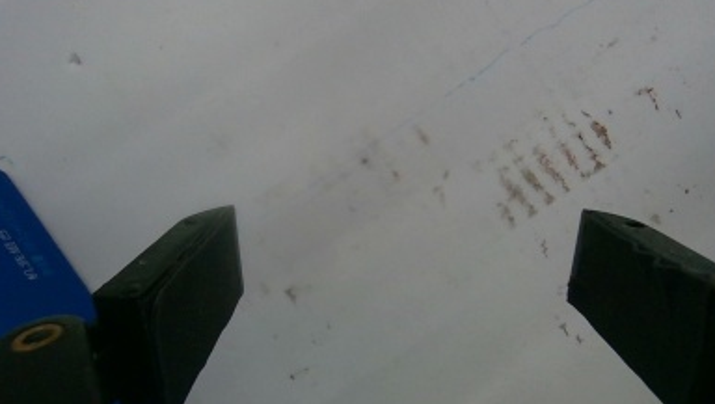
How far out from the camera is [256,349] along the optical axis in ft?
0.668

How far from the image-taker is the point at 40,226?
196 mm

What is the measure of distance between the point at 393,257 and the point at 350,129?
68mm

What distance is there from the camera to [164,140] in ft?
0.657

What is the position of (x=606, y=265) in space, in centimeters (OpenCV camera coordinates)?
(5.1, 1.3, 8.2)

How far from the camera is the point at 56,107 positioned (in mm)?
198

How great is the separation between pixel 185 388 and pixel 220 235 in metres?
0.029

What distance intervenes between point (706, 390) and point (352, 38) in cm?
18.9

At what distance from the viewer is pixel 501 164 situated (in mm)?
207

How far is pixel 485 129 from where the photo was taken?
0.207 meters

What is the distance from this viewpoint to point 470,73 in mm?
206

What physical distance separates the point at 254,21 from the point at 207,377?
0.588ft

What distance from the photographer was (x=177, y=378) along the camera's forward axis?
69 millimetres

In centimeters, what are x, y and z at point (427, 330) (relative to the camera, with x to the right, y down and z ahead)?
(3.6, 6.6, 20.7)

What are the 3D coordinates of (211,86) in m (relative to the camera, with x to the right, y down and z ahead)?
(-0.072, -0.057, 0.201)

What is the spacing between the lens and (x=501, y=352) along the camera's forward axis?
8.23 inches

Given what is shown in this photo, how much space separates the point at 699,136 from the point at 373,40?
0.181m

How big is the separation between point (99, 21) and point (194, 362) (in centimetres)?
19.7
